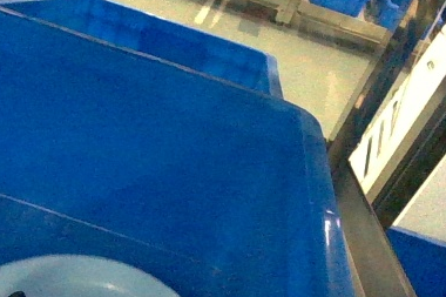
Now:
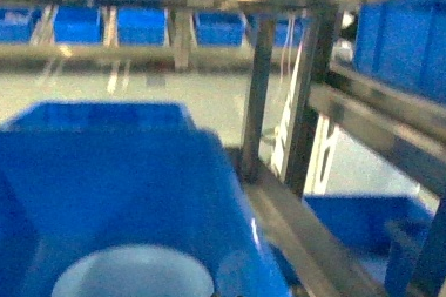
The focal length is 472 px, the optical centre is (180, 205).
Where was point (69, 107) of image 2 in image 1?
[121, 10]
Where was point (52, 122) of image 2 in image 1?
[93, 26]
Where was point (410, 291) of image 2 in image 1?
out of view
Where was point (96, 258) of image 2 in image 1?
[36, 269]
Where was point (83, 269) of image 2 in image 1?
[5, 284]
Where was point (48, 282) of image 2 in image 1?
out of view
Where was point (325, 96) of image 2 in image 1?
out of view
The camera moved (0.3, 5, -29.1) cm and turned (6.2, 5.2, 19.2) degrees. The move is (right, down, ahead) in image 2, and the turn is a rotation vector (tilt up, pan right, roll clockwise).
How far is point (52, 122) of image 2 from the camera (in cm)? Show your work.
In image 1: (93, 26)
Lens distortion: small
Without the rotation = (93, 26) rotated by (-6.2, -5.2, -19.2) degrees = (6, 123)
Shift in x = 6 − 52 = -46 px
Pixels from centre = 6 − 180 = -174 px
Depth = (focal length × move right − pixels from centre × move ahead) / shift = (472 × 0.3 − (-174) × (-29.1)) / (-46) = (141.6 − 5063.4) / (-46) = -4921.8 / (-46) = 107.0 cm
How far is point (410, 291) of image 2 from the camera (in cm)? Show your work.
In image 1: out of view, so can't triangulate
Depth ≈ 40.9 cm
